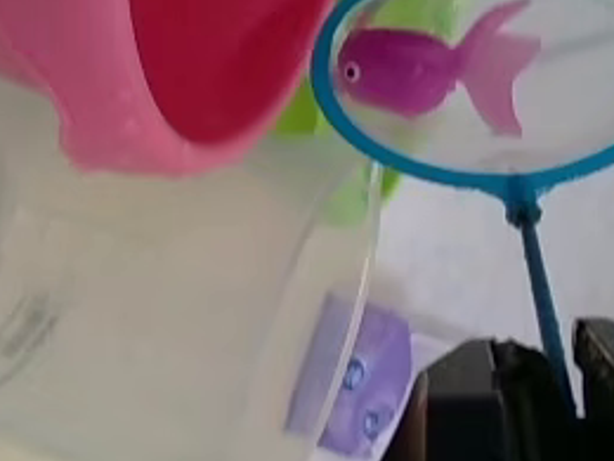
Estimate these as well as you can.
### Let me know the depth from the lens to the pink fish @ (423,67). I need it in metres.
0.184 metres

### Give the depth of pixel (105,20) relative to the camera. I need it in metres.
0.147 metres

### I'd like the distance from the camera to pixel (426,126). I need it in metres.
0.180 metres

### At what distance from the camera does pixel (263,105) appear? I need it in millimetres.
208 millimetres

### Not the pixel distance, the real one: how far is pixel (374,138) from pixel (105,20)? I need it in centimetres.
5.6 centimetres

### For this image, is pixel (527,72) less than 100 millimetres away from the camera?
no

